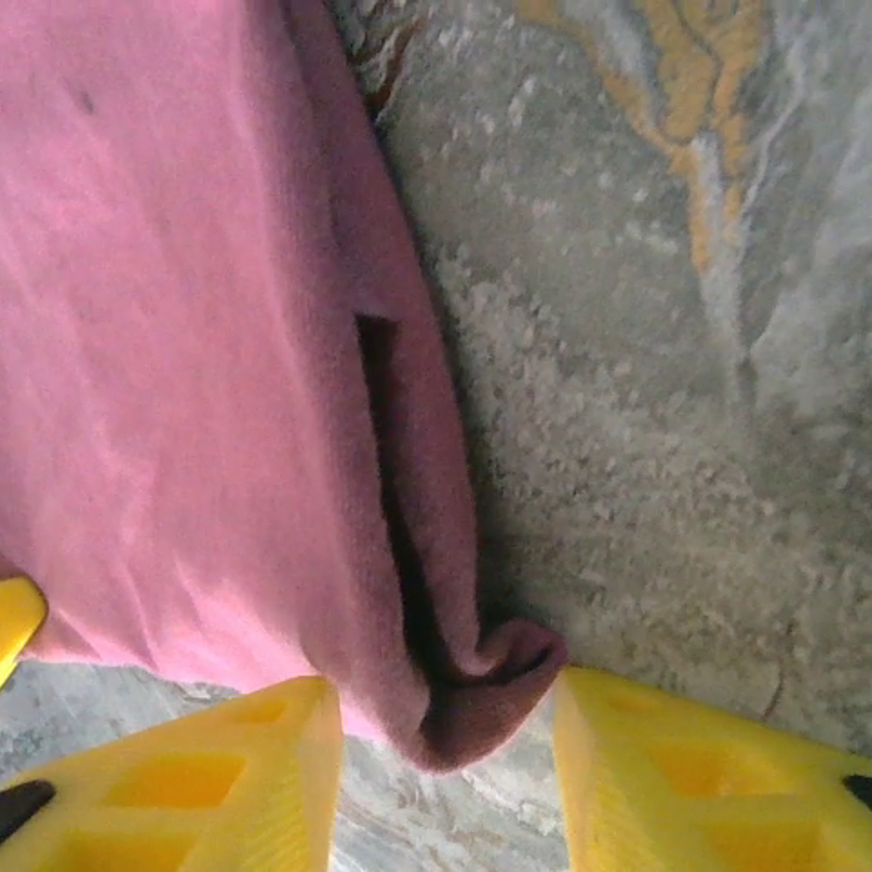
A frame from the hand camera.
What left-right and up-down translation of the end effector aligns it with the maroon cloth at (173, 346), leaving depth alone? Answer in a sentence.
=> I'd say 4.7 cm to the left and 3.4 cm up.
By how much should the gripper move forward to bring its tips level with the maroon cloth? Tell me briefly.
=> 4.7 cm.
